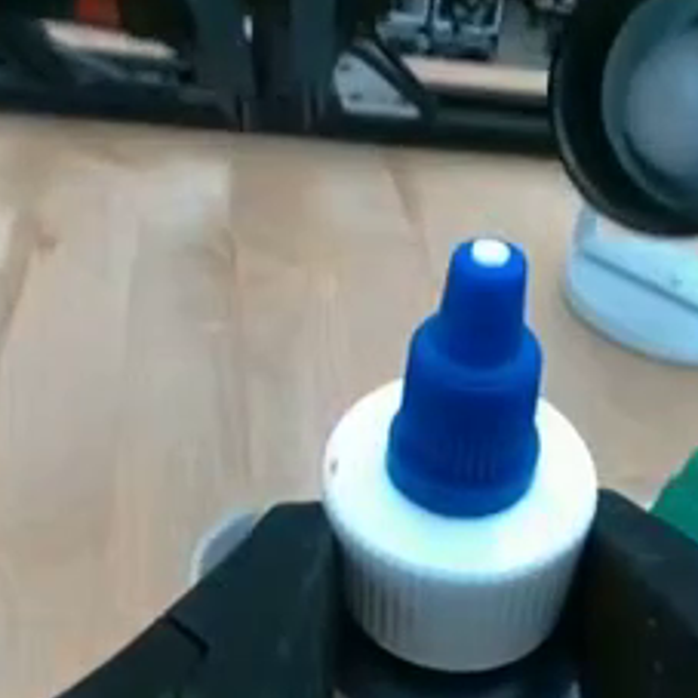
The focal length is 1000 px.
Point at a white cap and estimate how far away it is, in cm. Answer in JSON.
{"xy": [456, 582], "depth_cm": 8.8}
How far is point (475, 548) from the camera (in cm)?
9.0
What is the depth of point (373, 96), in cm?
61.6
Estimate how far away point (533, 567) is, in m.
0.089
